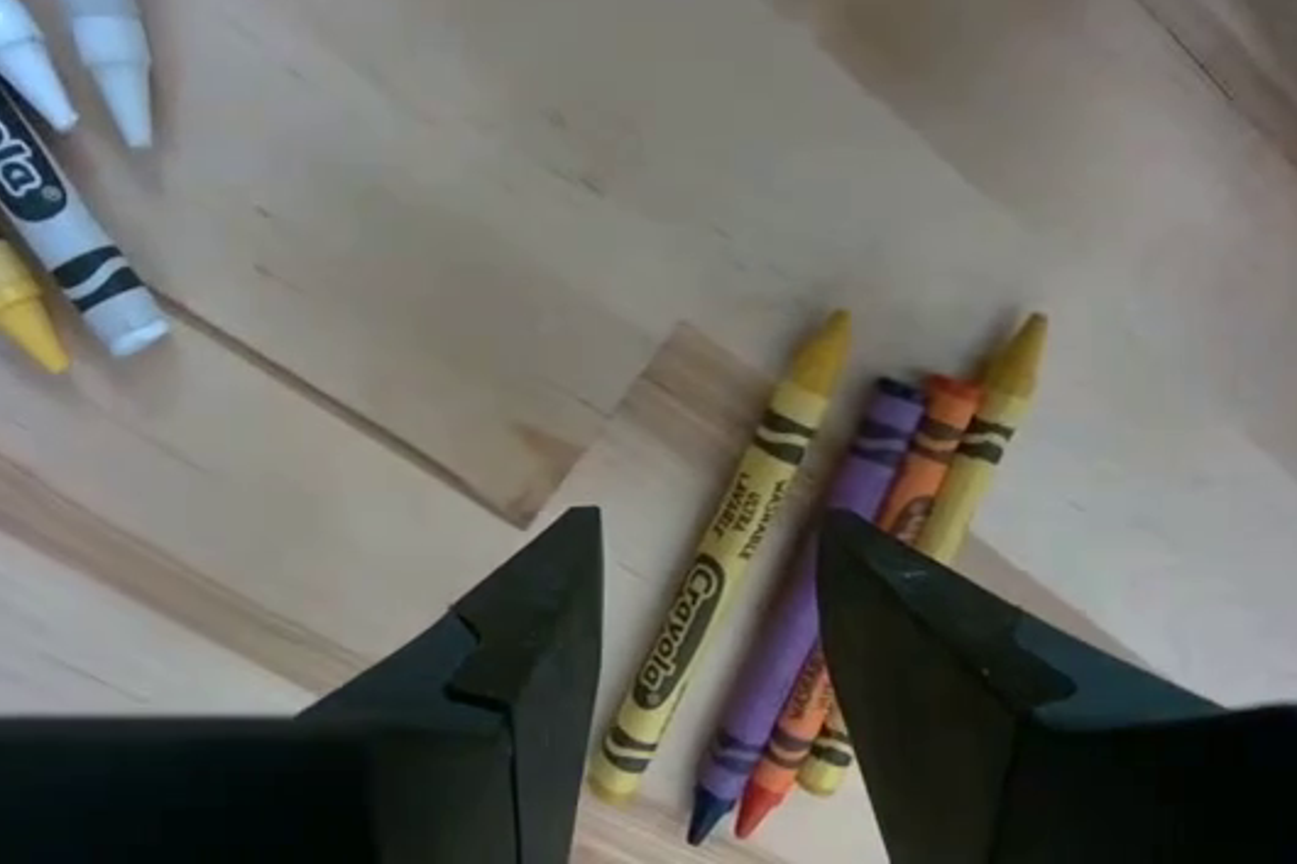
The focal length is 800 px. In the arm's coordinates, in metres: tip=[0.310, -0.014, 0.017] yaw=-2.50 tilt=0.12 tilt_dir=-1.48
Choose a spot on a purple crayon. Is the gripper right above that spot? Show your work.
Purple crayon: pixel (891, 414)
Going straight down, the gripper lands at: (707, 491)
Gap right in the picture ≈ 0.030 m
Gap up in the picture ≈ 0.014 m
Picture right, in the arm's axes = (cos(yaw), sin(yaw)) = (cos(-2.50), sin(-2.50)) = (-0.801, -0.598)
Picture up, in the arm's axes = (-sin(yaw), cos(yaw)) = (0.598, -0.801)
Move = gap right × picture right + gap up × picture up = 0.030 × (-0.801, -0.598) + 0.014 × (0.598, -0.801) = (-0.016, -0.029) m
Target = tip + move = (0.310, -0.014) + (-0.016, -0.029) = (0.294, -0.043) m
Distance to move = √((-0.016)² + (-0.029)²) = 0.033 m
Lined up (within 0.02 m)? 0.033 ≥ 0.02, so no
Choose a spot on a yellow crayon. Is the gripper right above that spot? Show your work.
Yellow crayon: pixel (772, 458)
Going straight down, the gripper lands at: (707, 491)
Gap right in the picture ≈ 0.010 m
Gap up in the picture ≈ 0.007 m
Picture right, in the arm's axes = (cos(yaw), sin(yaw)) = (cos(-2.50), sin(-2.50)) = (-0.801, -0.598)
Picture up, in the arm's axes = (-sin(yaw), cos(yaw)) = (0.598, -0.801)
Move = gap right × picture right + gap up × picture up = 0.010 × (-0.801, -0.598) + 0.007 × (0.598, -0.801) = (-0.004, -0.012) m
Target = tip + move = (0.310, -0.014) + (-0.004, -0.012) = (0.306, -0.026) m
Distance to move = √((-0.004)² + (-0.012)²) = 0.013 m
Lined up (within 0.02 m)? 0.013 < 0.02, so yes
